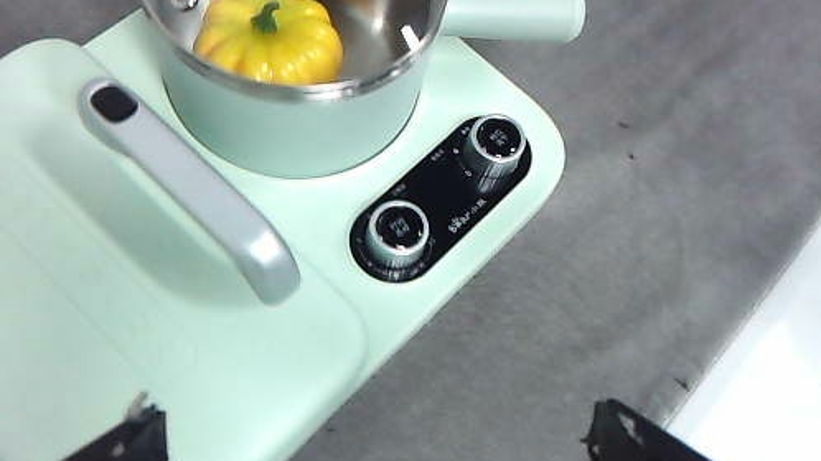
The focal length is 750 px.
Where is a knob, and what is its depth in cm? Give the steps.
Position in the image: (396, 231)
Endpoints: (397, 200), (397, 269)
Apparent span = 269 − 200 = 69 px
True span ≈ 3.8 cm
Depth = focal length × true span ÷ apparent span = 750 × 3.8 ÷ 69 = 41.3 cm
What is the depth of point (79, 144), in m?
0.386
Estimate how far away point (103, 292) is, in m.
0.359
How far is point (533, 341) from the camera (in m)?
0.469
